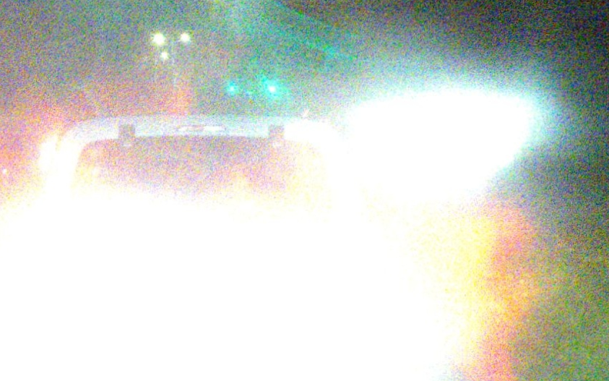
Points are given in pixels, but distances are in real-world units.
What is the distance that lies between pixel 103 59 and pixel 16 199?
2.44ft

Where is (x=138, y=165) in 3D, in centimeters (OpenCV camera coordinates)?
(-75, -11, 1119)

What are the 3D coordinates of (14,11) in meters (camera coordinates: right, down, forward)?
(-1.31, -0.80, 11.17)

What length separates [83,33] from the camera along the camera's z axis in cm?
1123

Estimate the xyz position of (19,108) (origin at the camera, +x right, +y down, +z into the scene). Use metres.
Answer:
(-1.30, -0.37, 11.25)

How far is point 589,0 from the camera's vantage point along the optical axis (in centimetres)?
4070

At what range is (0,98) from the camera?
11168 millimetres

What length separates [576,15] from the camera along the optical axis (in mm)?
40507

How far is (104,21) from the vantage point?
36.9ft

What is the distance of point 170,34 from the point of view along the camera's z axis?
1129cm

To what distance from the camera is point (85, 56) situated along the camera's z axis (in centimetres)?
1116

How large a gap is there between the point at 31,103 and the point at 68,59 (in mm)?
262

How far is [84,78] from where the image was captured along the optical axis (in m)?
11.2

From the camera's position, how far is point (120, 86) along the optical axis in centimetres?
1123
